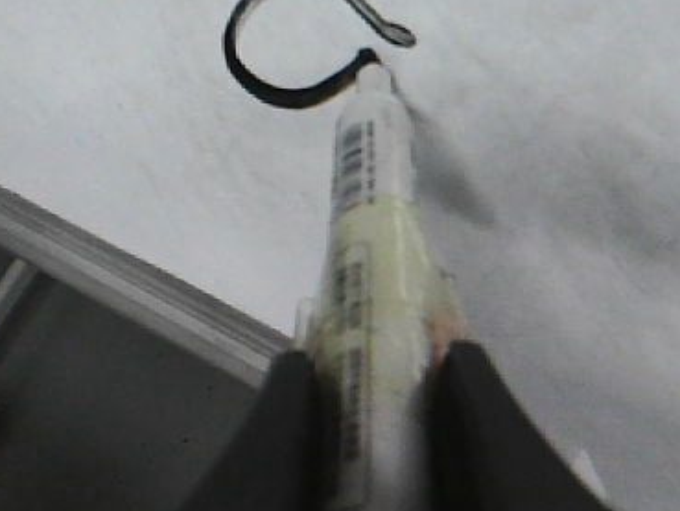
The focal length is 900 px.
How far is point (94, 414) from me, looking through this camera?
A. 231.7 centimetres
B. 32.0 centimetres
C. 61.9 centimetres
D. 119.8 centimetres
D
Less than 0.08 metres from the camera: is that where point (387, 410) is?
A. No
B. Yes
A
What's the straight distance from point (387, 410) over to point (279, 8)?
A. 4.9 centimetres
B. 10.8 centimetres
B
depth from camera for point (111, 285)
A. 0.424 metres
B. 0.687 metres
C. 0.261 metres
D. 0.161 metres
C
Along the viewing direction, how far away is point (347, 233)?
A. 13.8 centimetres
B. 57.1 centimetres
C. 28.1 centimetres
A
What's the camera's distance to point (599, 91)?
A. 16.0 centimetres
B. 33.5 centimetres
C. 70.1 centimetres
A
